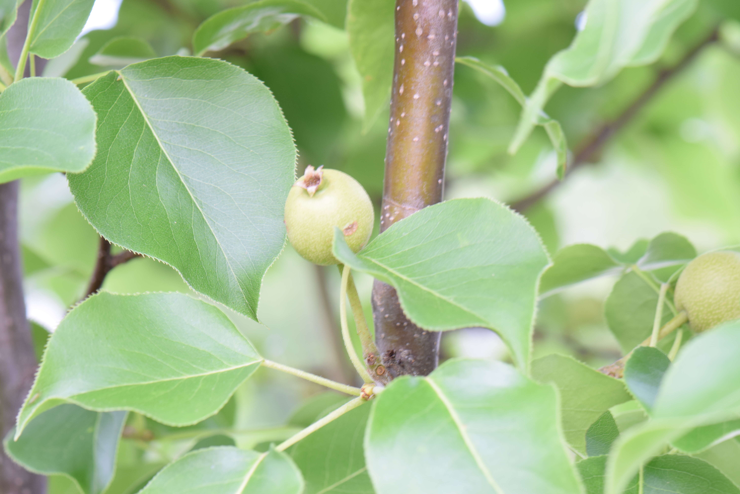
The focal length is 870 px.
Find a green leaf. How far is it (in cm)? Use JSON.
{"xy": [191, 172], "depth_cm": 26.6}
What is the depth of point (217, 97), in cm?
27.4
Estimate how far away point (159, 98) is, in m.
0.274
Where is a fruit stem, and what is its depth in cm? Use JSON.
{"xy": [346, 328], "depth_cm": 26.2}
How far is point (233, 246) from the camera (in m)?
0.260
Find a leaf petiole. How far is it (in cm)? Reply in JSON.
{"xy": [313, 378], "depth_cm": 25.3}
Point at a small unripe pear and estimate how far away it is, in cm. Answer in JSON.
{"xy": [327, 213], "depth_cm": 25.3}
